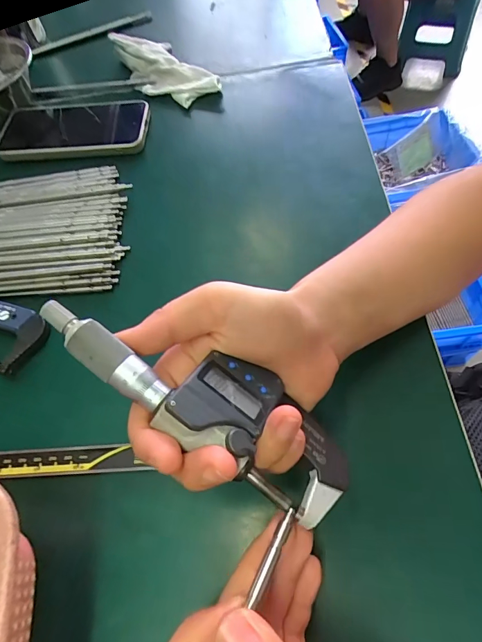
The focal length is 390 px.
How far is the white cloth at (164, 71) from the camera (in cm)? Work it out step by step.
Opposite edges: (109, 33), (213, 93)
Actual size ≈ 13.3 cm
Size in the image = √((213 - 109)² + (93 - 33)²) = 120 px
Distance from the camera = focal length × actual size / size in the image = 390 × 13.3 / 120 = 43.2 cm
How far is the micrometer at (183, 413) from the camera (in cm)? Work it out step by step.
Opposite edges: (50, 300), (346, 488)
Actual size ≈ 16.0 cm
Size in the image = √((346 - 50)² + (488 - 300)²) = 351 px
Distance from the camera = focal length × actual size / size in the image = 390 × 16.0 / 351 = 17.8 cm
